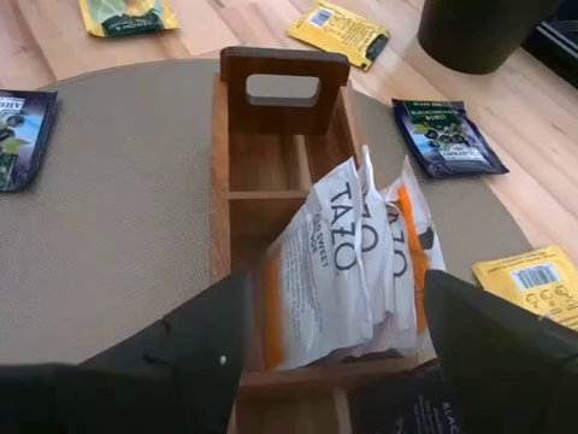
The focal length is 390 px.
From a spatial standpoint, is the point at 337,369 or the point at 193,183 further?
the point at 193,183

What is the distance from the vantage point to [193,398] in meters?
0.064

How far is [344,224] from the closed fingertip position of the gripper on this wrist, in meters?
0.033

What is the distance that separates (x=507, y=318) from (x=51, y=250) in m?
0.208

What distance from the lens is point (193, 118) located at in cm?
26.3

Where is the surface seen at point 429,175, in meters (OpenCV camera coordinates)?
(0.095, -0.028, 0.260)

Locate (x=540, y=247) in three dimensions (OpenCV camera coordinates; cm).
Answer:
(15.9, 1.9, 23.9)

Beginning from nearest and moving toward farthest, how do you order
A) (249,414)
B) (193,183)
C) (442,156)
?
(249,414) < (193,183) < (442,156)

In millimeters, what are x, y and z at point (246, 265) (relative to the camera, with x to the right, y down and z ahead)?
(-22, 25, 203)

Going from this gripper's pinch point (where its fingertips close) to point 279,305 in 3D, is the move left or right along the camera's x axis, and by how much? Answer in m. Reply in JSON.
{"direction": "left", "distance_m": 0.019}

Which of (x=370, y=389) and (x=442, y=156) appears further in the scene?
(x=442, y=156)

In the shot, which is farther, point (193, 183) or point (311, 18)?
point (311, 18)

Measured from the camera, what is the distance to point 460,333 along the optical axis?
0.280ft

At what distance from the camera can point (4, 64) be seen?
0.270 metres

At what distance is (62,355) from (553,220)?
295 millimetres

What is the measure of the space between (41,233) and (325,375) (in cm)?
16.4

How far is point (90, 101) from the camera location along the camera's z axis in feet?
0.853

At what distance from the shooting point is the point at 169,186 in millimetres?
232

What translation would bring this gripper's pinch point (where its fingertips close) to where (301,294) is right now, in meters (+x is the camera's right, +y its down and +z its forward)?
(-0.011, 0.009, 0.035)

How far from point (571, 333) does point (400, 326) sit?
0.056 m

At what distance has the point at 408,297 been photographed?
0.123 metres

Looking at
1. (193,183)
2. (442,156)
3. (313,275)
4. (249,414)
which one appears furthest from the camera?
(442,156)

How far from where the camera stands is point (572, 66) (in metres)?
0.338

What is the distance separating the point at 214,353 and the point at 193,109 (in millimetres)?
224

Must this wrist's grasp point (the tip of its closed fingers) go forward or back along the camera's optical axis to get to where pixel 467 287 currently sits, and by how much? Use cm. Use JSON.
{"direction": "back", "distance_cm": 1.8}

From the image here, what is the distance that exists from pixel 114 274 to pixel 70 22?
0.715ft

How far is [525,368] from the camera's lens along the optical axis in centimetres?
6.5
